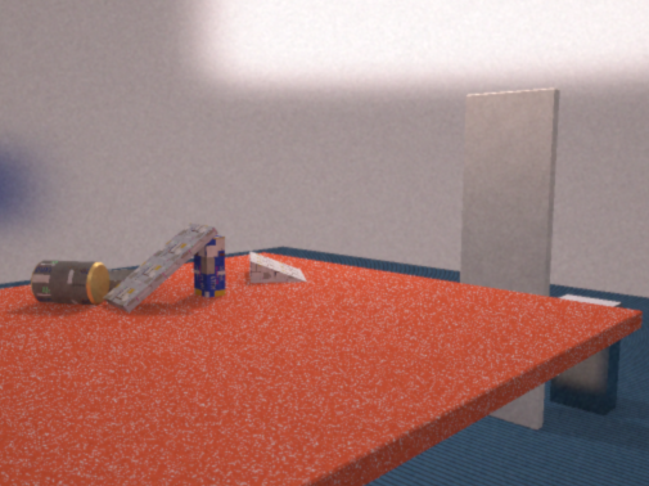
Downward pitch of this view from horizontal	7°
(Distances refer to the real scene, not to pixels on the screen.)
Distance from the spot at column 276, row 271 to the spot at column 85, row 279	38.8 centimeters
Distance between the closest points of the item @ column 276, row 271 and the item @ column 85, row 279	28.6 centimeters
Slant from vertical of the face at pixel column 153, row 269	55°
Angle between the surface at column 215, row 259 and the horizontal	90°
